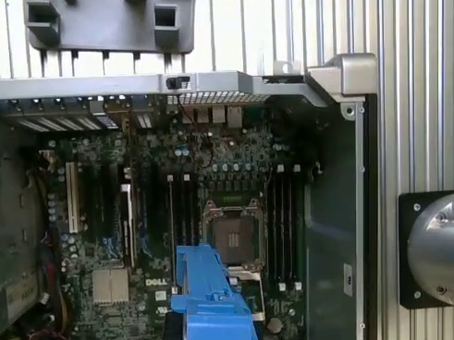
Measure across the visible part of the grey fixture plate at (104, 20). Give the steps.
Physical span ≈ 20.3 cm
Edges: (26, 20), (193, 20)
Span in pixels = 193 - 26 = 167 px
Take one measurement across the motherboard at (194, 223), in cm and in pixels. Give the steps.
Physical span ≈ 32.6 cm
Edges: (48, 225), (304, 223)
Span in pixels = √((304 - 48)² + (225 - 223)²) = 256 px
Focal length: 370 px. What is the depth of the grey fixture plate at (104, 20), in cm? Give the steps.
Depth = focal length · physical span / span in pixels = 370 · 20.3 / 167 = 45.0 cm
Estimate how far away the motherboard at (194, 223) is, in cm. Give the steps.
Depth = focal length · physical span / span in pixels = 370 · 32.6 / 256 = 47.1 cm
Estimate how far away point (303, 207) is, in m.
0.473
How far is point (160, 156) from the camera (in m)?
0.462
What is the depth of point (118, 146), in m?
0.462
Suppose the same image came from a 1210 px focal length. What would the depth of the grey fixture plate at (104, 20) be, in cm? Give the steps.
Depth = focal length · physical span / span in pixels = 1210 · 20.3 / 167 = 147.1 cm
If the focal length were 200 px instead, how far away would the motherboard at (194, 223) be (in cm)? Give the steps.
Depth = focal length · physical span / span in pixels = 200 · 32.6 / 256 = 25.5 cm
